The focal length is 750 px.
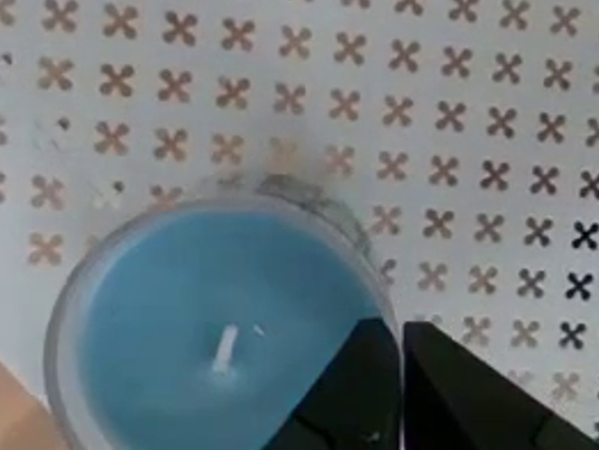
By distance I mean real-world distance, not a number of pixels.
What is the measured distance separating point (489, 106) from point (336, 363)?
0.086 meters

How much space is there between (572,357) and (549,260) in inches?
0.91

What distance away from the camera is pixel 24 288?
15.0 cm

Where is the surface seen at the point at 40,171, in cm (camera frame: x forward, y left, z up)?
(14.7, 5.0, 1.0)

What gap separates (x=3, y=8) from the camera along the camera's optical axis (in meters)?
0.142

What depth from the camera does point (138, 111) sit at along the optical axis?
14.8 cm

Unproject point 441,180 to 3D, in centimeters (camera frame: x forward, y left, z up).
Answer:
(15.6, -3.0, 0.9)

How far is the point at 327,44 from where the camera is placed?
0.492 feet

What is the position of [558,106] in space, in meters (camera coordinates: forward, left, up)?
(0.157, -0.056, 0.025)

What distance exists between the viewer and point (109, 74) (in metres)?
0.146

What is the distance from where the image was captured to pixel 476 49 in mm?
153

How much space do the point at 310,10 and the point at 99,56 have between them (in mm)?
42

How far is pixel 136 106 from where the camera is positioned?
0.148 meters

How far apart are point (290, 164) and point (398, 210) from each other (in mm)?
25

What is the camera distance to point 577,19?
0.155 metres

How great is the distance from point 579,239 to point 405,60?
55 millimetres

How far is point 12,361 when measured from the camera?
0.151 metres

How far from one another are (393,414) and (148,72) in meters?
0.095
